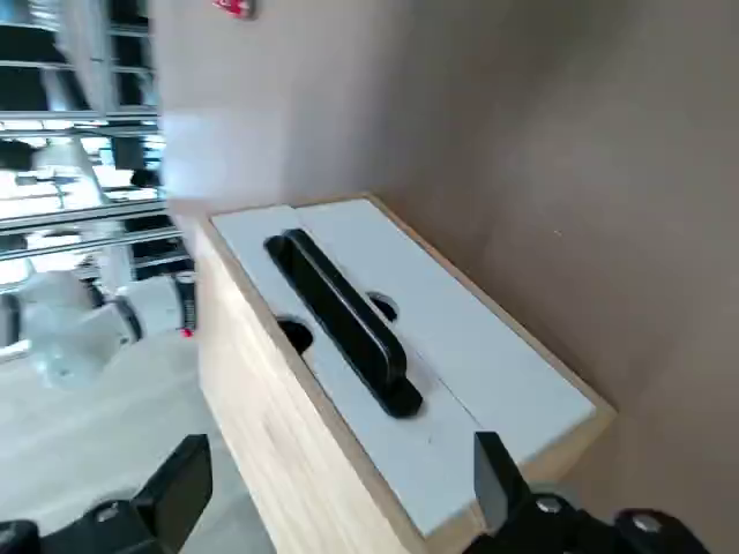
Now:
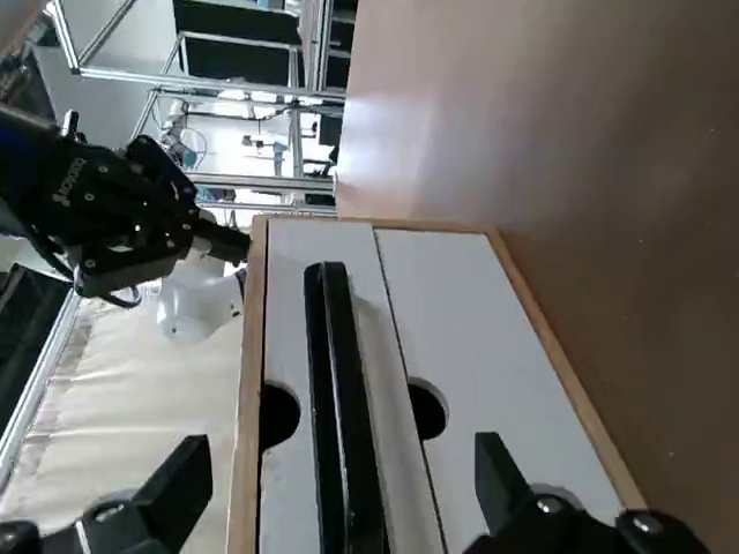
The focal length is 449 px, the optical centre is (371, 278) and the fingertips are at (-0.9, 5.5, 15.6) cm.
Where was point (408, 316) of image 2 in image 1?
[344, 258]
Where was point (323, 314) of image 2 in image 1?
[304, 262]
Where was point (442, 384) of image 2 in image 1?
[386, 290]
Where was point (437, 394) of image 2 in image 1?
[383, 298]
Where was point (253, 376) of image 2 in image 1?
[268, 316]
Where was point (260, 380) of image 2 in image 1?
[273, 317]
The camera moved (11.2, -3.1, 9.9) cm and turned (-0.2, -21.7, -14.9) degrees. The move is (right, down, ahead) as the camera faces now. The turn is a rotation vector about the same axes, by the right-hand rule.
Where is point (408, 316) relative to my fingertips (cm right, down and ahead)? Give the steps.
Match in image 1: (344, 258)
Lens distortion: small
Corrected for the turn = (344, 258) rotated by (0.2, 21.7, 14.9) degrees = (524, 272)
Shift in x = 524 − 408 = 116 px
Pixels from centre = 524 − 371 = 153 px
Depth = (focal length × move right − pixels from centre × move ahead) ÷ shift = (449 × 11.2 − 153 × 9.9) ÷ 116 = (5028.8 − 1514.7) ÷ 116 = 3514.1 ÷ 116 = 30.3 cm
Right of the camera = (x − centre x) × depth ÷ focal length = (408 − 371) × 30.3 ÷ 449 = 2.5 cm
Down from the camera = (y − centre y) × depth ÷ focal length = (316 − 278) × 30.3 ÷ 449 = 2.6 cm
From the fingertips = (right, down, depth) − fingertips = (2.5, 2.6, 30.3) − (-0.9, 5.5, 15.6) = (3.4, -2.9, 14.7) cm
Would closing now pinch that exact spot? no
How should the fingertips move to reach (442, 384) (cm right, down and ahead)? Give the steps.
Match in image 1: (386, 290)
Lens distortion: small
Corrected for the turn = (386, 290) rotated by (0.2, 21.7, 14.9) degrees = (561, 317)
Shift in x = 561 − 442 = 119 px
Pixels from centre = 561 − 371 = 190 px
Depth = (focal length × move right − pixels from centre × move ahead) ÷ shift = (449 × 11.2 − 190 × 9.9) ÷ 119 = (5028.8 − 1881) ÷ 119 = 3147.8 ÷ 119 = 26.5 cm
Right of the camera = (x − centre x) × depth ÷ focal length = (442 − 371) × 26.5 ÷ 449 = 4.2 cm
Down from the camera = (y − centre y) × depth ÷ focal length = (384 − 278) × 26.5 ÷ 449 = 6.3 cm
From the fingertips = (right, down, depth) − fingertips = (4.2, 6.3, 26.5) − (-0.9, 5.5, 15.6) = (5.1, 0.8, 10.9) cm
Would closing now pinch that exact spot? no
